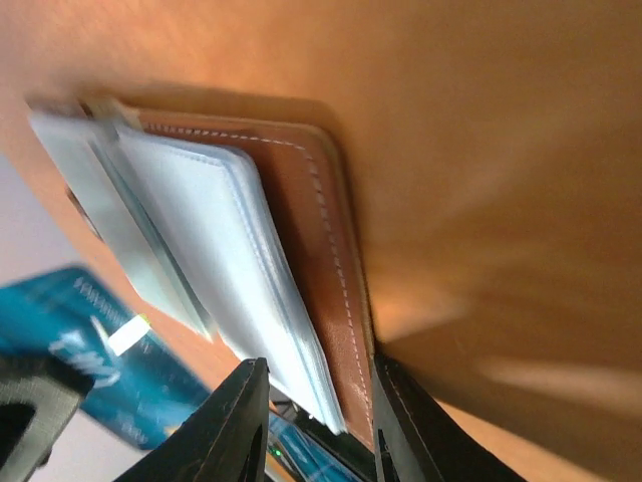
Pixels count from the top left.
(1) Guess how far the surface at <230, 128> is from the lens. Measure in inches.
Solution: About 3 in.
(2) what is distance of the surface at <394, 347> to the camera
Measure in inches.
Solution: About 3 in.
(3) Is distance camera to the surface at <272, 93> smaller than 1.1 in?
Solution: No.
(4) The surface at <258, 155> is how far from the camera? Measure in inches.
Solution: About 3 in.
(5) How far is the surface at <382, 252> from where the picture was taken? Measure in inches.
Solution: About 3 in.
